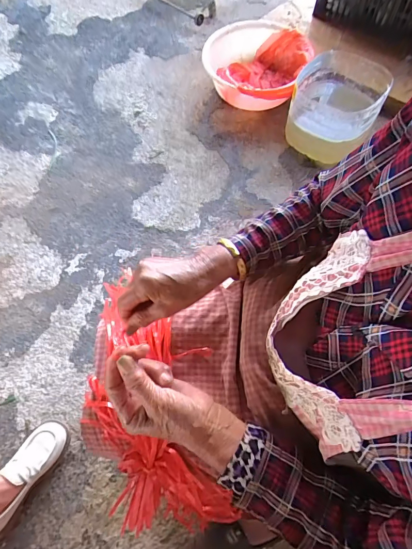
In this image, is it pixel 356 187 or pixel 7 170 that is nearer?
pixel 356 187

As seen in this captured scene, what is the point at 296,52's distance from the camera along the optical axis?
1.124m

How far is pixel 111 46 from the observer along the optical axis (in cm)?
138.0

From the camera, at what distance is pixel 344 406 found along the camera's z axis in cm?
29.2

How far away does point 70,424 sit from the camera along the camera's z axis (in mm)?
814

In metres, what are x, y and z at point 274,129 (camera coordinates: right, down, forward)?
(0.228, -0.484, 1.169)

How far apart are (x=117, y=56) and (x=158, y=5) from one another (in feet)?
0.955

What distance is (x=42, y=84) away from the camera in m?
1.308

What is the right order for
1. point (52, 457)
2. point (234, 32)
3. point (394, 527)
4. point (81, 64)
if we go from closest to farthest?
1. point (394, 527)
2. point (52, 457)
3. point (234, 32)
4. point (81, 64)

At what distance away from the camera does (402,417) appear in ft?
0.767

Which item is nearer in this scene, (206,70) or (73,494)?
(73,494)

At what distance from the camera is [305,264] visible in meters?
0.514

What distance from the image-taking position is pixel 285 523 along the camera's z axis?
352mm

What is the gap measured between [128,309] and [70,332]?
56.2cm

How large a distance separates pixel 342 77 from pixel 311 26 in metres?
0.407

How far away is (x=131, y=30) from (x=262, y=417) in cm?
155.2

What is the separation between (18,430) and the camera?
817 millimetres

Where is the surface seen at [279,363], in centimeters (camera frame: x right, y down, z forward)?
(7.8, 9.4, 37.0)

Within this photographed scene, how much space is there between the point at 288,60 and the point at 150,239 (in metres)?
0.766

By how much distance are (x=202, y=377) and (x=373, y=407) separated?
27.5cm

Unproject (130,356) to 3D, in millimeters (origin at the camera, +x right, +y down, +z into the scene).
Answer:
(-79, 86, 366)

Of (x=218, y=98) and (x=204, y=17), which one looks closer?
(x=218, y=98)

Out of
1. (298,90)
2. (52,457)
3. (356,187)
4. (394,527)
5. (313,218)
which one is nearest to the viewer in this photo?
(394,527)
